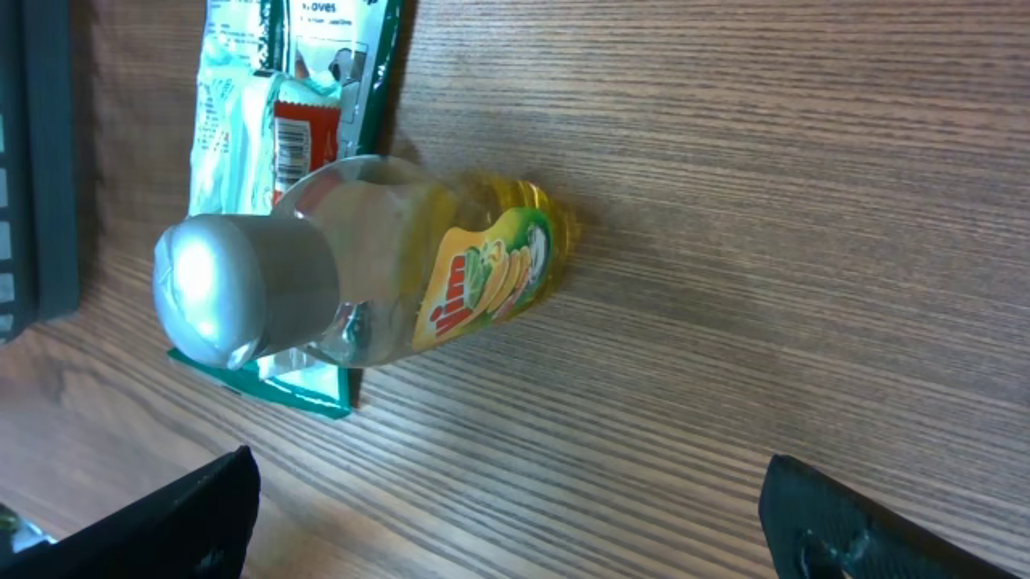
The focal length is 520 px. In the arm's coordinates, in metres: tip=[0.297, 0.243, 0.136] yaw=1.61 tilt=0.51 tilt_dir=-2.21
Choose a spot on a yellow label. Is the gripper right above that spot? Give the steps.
Yellow label: at (488, 279)
Where the gripper would land: (644, 333)
Gap right in the picture: about -0.039 m
Gap up in the picture: about 0.030 m
Picture right, in the arm's axes = (cos(yaw), sin(yaw)) = (cos(1.61), sin(1.61)) = (-0.039, 0.999)
Picture up, in the arm's axes = (-sin(yaw), cos(yaw)) = (-0.999, -0.039)
Move = gap right * picture right + gap up * picture up = -0.039 * (-0.039, 0.999) + 0.030 * (-0.999, -0.039) = (-0.028, -0.040) m
Target = tip + move = (0.297, 0.243) + (-0.028, -0.040) = (0.269, 0.203) m
Distance to move = sqrt((-0.028)^2 + (-0.040)^2) = 0.049 m
Lined up (within 0.02 m)? 0.049 >= 0.02, so no
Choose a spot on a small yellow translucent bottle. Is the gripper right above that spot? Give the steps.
Small yellow translucent bottle: at (395, 258)
Where the gripper would land: (644, 333)
Gap right in the picture: about -0.044 m
Gap up in the picture: about 0.038 m
Picture right, in the arm's axes = (cos(yaw), sin(yaw)) = (cos(1.61), sin(1.61)) = (-0.039, 0.999)
Picture up, in the arm's axes = (-sin(yaw), cos(yaw)) = (-0.999, -0.039)
Move = gap right * picture right + gap up * picture up = -0.044 * (-0.039, 0.999) + 0.038 * (-0.999, -0.039) = (-0.036, -0.045) m
Target = tip + move = (0.297, 0.243) + (-0.036, -0.045) = (0.261, 0.198) m
Distance to move = sqrt((-0.036)^2 + (-0.045)^2) = 0.058 m
Lined up (within 0.02 m)? 0.058 >= 0.02, so no
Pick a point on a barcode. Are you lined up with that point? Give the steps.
Barcode: at (292, 129)
Where the gripper would land: (644, 333)
Gap right in the picture: about -0.150 m
Gap up in the picture: about 0.089 m
Picture right, in the arm's axes = (cos(yaw), sin(yaw)) = (cos(1.61), sin(1.61)) = (-0.039, 0.999)
Picture up, in the arm's axes = (-sin(yaw), cos(yaw)) = (-0.999, -0.039)
Move = gap right * picture right + gap up * picture up = -0.150 * (-0.039, 0.999) + 0.089 * (-0.999, -0.039) = (-0.083, -0.153) m
Target = tip + move = (0.297, 0.243) + (-0.083, -0.153) = (0.214, 0.090) m
Distance to move = sqrt((-0.083)^2 + (-0.153)^2) = 0.174 m
Lined up (within 0.02 m)? 0.174 >= 0.02, so no
